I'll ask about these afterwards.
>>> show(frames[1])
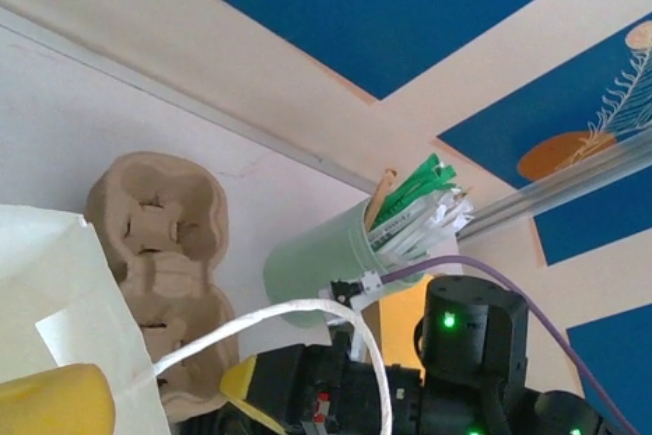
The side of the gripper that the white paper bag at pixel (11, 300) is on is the left.
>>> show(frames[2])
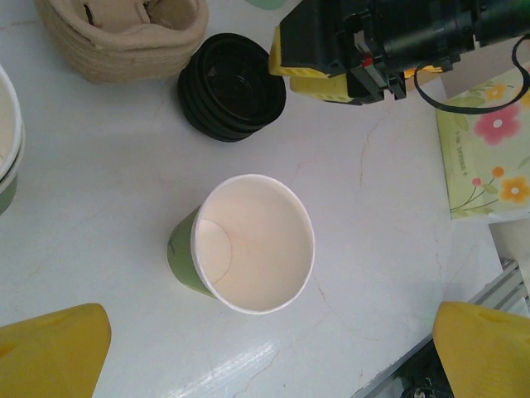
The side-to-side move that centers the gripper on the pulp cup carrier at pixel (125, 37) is 93 millimetres to the left.
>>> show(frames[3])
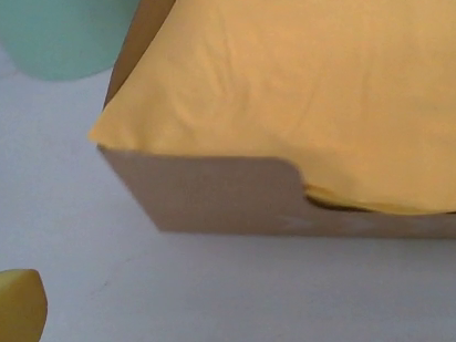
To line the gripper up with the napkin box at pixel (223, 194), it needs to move 12 millimetres to the left.
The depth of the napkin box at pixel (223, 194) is 142 millimetres.
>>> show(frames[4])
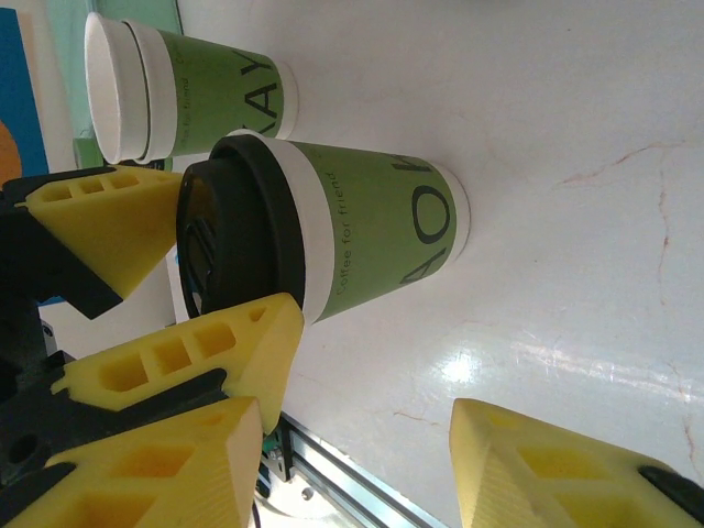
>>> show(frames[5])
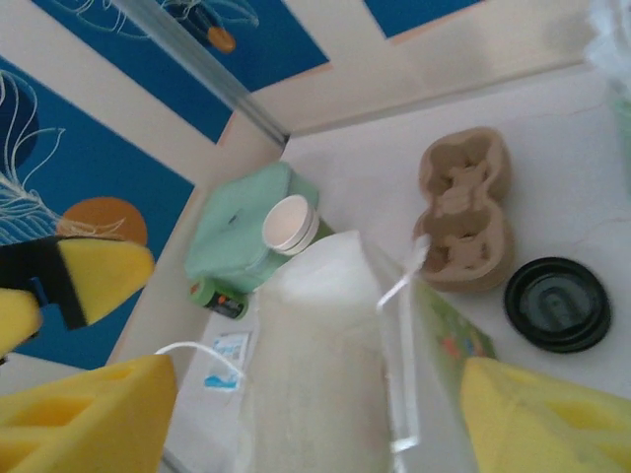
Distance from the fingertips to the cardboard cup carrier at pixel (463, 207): 406 millimetres.
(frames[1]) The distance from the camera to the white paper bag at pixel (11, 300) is 243 millimetres.
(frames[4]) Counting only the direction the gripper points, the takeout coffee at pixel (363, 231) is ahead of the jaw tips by 84 millimetres.
